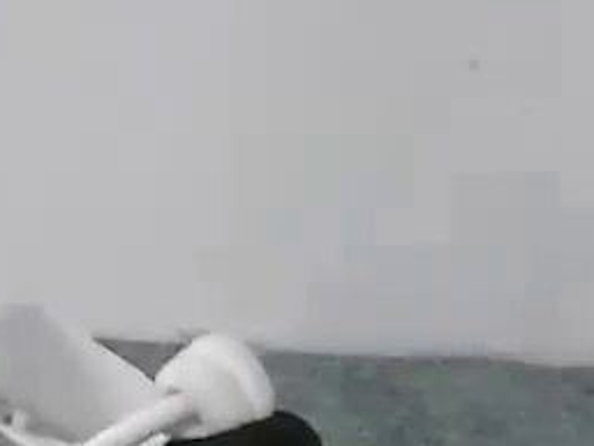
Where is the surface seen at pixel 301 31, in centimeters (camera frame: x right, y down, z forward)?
(0.2, -7.7, 42.7)

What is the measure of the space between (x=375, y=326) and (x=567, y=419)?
0.103m

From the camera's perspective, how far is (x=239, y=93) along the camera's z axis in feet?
1.454

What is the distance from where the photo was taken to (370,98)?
442 mm

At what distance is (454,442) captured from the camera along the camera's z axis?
454mm

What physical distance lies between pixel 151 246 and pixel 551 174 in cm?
18.6

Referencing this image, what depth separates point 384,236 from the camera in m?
0.484

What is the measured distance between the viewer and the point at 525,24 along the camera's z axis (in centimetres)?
42.6

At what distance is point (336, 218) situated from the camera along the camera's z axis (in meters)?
0.479

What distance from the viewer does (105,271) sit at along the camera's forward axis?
496 millimetres

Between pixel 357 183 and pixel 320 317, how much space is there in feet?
0.260

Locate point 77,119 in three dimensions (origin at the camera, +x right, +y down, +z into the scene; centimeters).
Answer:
(-9.4, -4.5, 45.4)

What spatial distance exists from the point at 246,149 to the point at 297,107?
1.19 inches

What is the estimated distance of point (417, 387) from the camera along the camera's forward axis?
0.483 meters

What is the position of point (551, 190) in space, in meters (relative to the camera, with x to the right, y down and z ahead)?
(0.114, -0.015, 0.468)

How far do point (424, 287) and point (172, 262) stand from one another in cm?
12.1

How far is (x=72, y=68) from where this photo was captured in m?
0.442

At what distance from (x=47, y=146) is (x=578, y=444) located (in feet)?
0.880
